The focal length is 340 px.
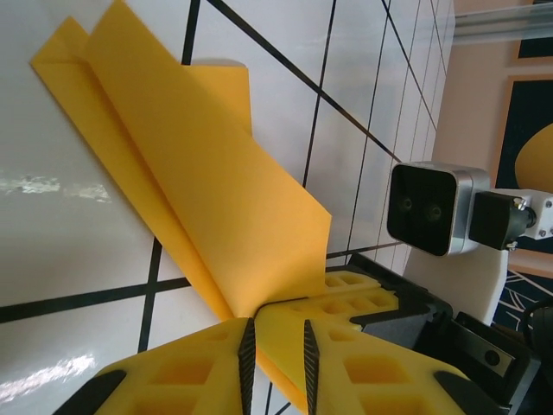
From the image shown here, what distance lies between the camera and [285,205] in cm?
12.0

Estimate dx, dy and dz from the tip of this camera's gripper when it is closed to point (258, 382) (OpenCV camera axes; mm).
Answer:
(-10, 62, 95)

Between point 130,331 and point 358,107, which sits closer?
point 130,331

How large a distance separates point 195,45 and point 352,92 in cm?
15.4

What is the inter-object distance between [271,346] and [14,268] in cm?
8.7

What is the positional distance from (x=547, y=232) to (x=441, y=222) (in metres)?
0.064

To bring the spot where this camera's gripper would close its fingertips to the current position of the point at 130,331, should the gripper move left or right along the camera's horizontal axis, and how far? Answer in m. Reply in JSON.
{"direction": "left", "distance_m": 0.048}

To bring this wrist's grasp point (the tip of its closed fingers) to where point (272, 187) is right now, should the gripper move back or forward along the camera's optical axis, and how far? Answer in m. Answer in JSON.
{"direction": "forward", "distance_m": 0.021}

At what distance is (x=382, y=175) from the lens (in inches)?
13.57

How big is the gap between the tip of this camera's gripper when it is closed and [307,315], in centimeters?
3.7

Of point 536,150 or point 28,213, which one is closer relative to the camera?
point 28,213

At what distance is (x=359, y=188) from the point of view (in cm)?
28.7

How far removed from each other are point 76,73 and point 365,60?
0.218 meters

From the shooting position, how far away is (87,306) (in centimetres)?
9.5

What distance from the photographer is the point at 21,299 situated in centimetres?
8.1

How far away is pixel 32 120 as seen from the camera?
7.7 cm

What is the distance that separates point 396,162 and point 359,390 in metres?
0.361

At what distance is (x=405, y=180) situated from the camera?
178mm

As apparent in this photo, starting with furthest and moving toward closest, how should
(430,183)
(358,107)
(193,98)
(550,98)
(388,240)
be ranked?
1. (550,98)
2. (388,240)
3. (358,107)
4. (430,183)
5. (193,98)

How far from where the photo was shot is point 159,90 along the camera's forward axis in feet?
0.302

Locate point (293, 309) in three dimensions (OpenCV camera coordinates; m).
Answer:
(0.007, 0.039, 0.133)

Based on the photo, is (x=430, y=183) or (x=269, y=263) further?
(x=430, y=183)

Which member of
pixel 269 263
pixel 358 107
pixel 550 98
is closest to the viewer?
pixel 269 263

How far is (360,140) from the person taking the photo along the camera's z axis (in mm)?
270

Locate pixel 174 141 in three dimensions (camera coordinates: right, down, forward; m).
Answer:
(-0.029, -0.020, 0.098)

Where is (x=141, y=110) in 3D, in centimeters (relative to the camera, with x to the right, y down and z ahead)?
(-3.6, -2.7, 9.2)

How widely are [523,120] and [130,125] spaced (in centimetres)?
73.8
